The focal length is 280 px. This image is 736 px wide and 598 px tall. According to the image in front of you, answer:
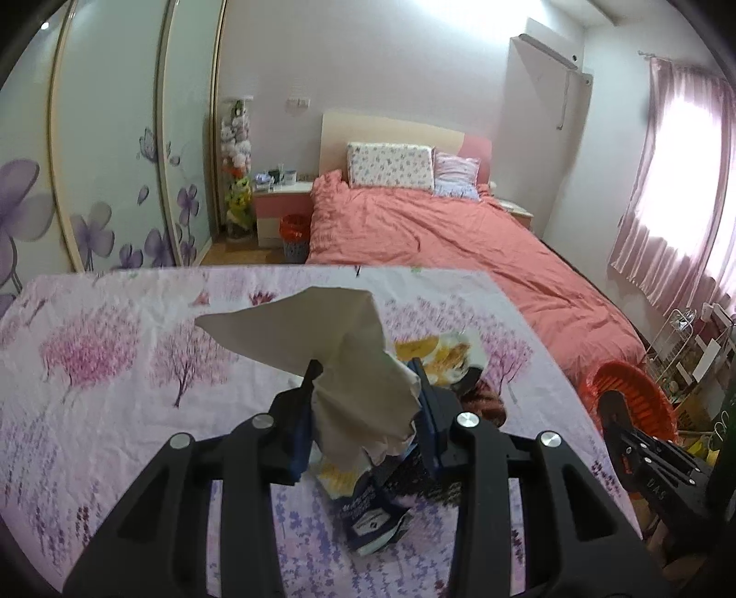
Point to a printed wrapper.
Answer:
(442,353)

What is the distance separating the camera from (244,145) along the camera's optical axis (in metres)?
1.689

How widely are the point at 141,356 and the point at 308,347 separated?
1.036ft

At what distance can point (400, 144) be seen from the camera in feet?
6.368

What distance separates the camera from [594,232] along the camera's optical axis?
2.079 meters

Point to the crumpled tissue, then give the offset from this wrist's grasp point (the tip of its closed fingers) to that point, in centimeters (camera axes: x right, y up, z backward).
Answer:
[364,382], offset (-0.1, 0.6, 3.4)

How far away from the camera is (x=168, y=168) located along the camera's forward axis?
1.139 m

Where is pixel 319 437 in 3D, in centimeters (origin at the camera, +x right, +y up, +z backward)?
(-1.8, -5.3, -10.0)

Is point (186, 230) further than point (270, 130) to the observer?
No

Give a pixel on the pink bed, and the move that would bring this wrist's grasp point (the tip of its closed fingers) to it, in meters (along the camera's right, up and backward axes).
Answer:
(438, 239), offset (0.347, 0.330, -1.192)

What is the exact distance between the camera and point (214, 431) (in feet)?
0.731

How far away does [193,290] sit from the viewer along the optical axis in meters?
0.393

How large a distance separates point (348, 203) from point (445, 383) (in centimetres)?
146.9

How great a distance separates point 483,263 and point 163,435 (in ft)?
4.114

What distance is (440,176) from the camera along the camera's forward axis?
6.584 feet

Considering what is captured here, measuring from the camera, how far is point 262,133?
1788mm

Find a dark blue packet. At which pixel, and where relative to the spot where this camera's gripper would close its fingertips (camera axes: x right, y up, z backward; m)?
[371, 520], offset (0.004, -0.129, -0.034)

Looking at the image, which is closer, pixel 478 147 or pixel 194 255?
pixel 194 255

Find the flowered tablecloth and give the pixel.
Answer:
[115,368]

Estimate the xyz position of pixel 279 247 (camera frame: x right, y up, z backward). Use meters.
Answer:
(-0.648, 0.394, -2.015)

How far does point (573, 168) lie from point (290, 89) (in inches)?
112.43
